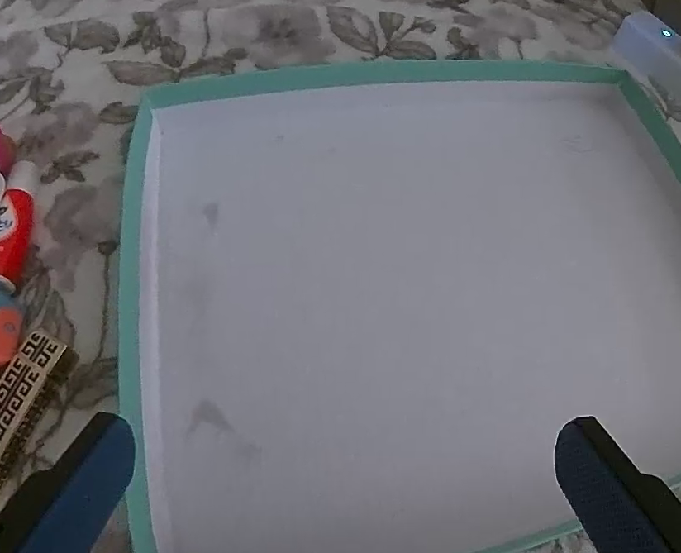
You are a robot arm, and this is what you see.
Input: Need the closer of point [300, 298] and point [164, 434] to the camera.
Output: point [164, 434]
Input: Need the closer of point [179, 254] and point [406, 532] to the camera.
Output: point [406, 532]
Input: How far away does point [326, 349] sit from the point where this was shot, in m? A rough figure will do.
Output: about 0.20 meters
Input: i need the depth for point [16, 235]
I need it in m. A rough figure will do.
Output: about 0.21 meters
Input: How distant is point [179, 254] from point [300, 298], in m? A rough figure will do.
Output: about 0.06 meters
